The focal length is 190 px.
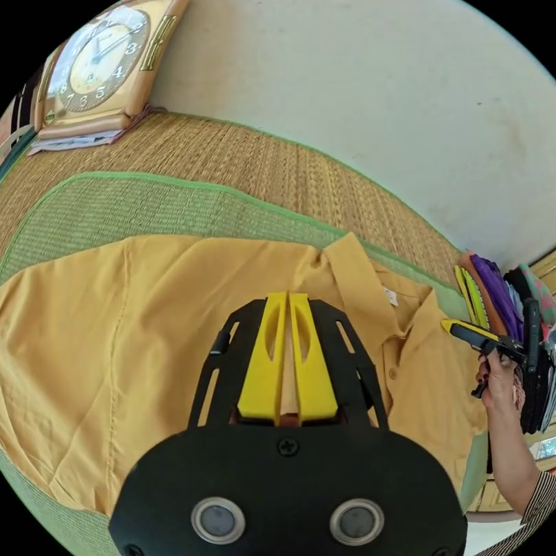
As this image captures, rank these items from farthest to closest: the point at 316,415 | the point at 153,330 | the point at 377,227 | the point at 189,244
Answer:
the point at 377,227 > the point at 189,244 > the point at 153,330 > the point at 316,415

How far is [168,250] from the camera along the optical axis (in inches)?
6.83

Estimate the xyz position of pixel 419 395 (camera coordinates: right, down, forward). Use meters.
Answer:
(0.219, 0.176, 0.214)

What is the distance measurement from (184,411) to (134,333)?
7.4 cm

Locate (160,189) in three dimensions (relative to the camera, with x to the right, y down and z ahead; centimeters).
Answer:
(-15.6, -12.2, 22.0)

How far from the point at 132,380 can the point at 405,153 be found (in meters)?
0.67

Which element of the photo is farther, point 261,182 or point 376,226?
point 376,226

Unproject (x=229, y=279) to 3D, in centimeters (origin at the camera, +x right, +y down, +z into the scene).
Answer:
(-4.5, 0.1, 17.9)

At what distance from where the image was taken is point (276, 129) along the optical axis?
0.39m

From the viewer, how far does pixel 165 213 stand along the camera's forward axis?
0.21 meters

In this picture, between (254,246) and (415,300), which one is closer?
(254,246)

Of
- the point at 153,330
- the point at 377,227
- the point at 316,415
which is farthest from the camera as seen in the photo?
the point at 377,227

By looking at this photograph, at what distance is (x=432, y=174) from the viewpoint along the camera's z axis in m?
0.42

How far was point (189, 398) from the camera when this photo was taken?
12.4 centimetres

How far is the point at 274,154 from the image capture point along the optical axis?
0.35 metres

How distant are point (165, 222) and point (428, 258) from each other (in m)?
0.59

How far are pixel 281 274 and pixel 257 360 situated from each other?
13.7 centimetres

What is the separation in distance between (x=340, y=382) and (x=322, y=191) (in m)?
0.35

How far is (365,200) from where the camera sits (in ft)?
1.32

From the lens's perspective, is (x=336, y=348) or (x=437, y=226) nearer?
(x=336, y=348)

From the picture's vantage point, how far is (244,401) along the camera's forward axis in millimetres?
60

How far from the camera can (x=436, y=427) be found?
19.5 cm
